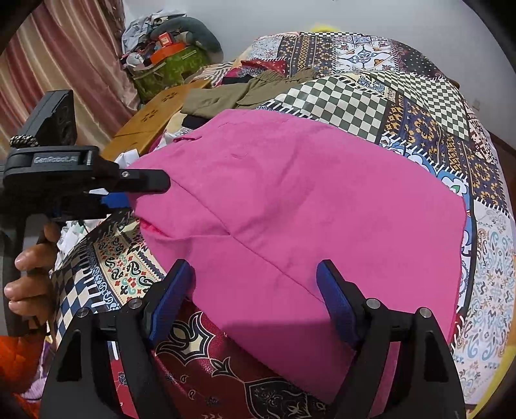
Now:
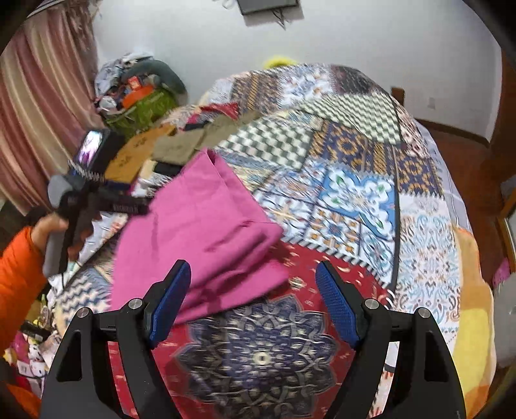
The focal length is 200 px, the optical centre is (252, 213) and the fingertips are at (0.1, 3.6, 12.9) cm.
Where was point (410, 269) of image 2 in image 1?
[479, 293]
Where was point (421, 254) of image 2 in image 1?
[490, 277]
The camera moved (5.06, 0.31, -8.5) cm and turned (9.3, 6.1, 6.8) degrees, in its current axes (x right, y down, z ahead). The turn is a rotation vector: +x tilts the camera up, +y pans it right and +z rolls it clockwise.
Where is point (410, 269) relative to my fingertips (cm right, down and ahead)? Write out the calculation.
In image 1: (479, 293)
Lens distortion: too large to triangulate
Estimated depth ≈ 18.7 cm
Right of the camera ≈ 20.2 cm
Down from the camera ≈ 7.1 cm
Offset = (right, down, depth) - fingertips = (20.2, 7.1, 18.7) - (0.1, 3.6, 12.9) = (20.1, 3.5, 5.8) cm
Is that point where the fingertips would close? no
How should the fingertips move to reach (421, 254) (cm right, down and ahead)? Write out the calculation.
In image 1: (490, 277)
Lens distortion: too large to triangulate
Estimated depth ≈ 19.0 cm
Right of the camera ≈ 22.5 cm
Down from the camera ≈ 5.4 cm
Offset = (right, down, depth) - fingertips = (22.5, 5.4, 19.0) - (0.1, 3.6, 12.9) = (22.4, 1.8, 6.1) cm
Is that point where the fingertips would close? no
